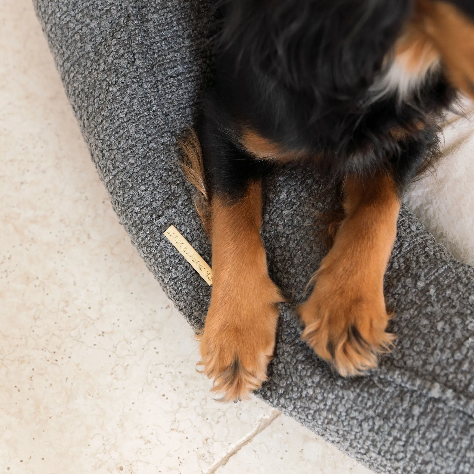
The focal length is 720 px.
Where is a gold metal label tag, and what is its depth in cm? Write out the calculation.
Position in the image: (189, 253)
Endpoints: (168, 227), (212, 284)
Span in pixels = √((212 − 168)² + (284 − 227)²) = 72 px
Actual span ≈ 4.6 cm
Depth = focal length × actual span ÷ span in pixels = 720 × 4.6 ÷ 72 = 46.0 cm
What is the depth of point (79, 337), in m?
0.524
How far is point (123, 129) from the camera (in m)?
0.471
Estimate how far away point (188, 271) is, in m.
0.461
